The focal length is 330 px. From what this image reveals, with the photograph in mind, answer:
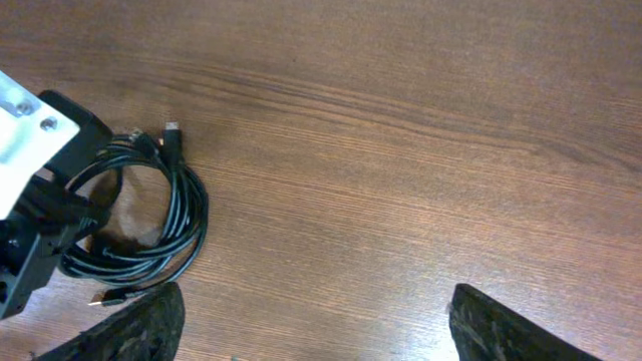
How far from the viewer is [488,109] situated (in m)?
0.323

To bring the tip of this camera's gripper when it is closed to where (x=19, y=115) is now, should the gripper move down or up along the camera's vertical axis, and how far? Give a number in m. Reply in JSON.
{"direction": "up", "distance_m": 0.067}

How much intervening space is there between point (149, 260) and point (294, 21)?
273 millimetres

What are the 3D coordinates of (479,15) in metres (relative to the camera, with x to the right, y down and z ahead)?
(0.171, -0.174, 0.341)

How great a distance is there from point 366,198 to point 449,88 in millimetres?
141

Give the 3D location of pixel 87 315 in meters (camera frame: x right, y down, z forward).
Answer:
(-0.210, 0.124, 0.294)

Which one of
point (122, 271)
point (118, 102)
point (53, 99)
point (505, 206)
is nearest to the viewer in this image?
point (53, 99)

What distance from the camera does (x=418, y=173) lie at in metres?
0.312

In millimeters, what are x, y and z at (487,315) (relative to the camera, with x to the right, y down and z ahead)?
(39, 31, 74)

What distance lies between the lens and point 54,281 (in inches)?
11.79

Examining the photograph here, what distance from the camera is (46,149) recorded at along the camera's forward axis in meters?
0.173

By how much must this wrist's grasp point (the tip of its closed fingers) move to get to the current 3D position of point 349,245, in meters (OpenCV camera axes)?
(0.029, 0.026, 0.207)

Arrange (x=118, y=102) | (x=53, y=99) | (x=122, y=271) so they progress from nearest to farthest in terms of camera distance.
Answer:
(x=53, y=99) < (x=122, y=271) < (x=118, y=102)

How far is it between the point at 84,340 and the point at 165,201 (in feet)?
0.887

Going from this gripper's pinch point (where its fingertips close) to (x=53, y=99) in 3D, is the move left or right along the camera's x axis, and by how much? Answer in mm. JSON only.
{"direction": "left", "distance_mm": 154}

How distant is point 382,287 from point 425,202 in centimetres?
8.9

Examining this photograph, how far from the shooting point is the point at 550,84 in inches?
12.86

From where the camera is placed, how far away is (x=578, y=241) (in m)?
0.300

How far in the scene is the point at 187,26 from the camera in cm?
34.3

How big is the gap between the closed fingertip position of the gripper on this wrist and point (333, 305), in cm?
21.4

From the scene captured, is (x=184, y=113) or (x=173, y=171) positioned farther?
(x=184, y=113)

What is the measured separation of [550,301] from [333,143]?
244 mm

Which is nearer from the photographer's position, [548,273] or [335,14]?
[548,273]

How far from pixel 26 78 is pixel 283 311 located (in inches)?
13.90

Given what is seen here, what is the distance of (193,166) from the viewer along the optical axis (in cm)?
31.6

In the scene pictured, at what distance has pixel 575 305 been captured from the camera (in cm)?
29.0
